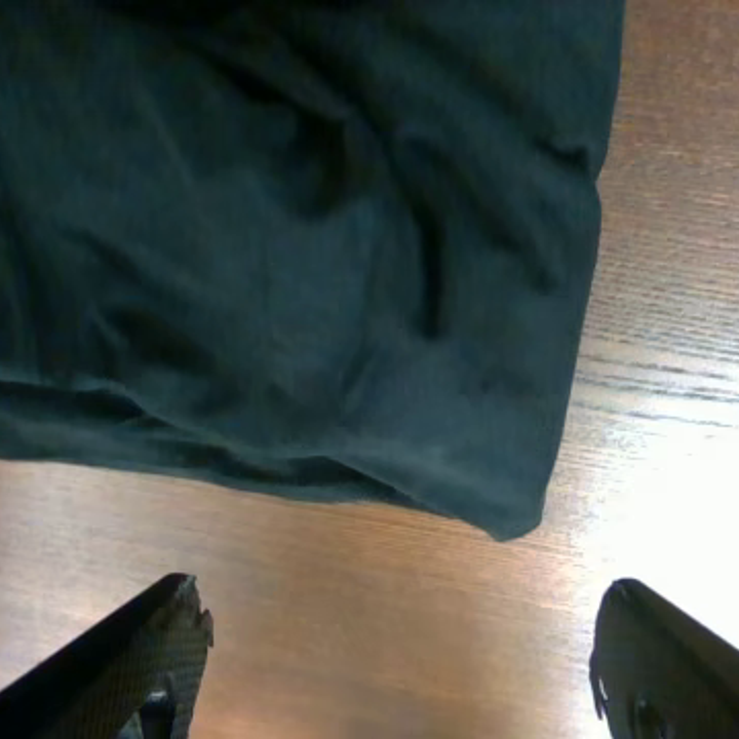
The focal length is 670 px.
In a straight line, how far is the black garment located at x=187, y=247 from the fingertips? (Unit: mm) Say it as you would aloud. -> One hundred fifty millimetres.
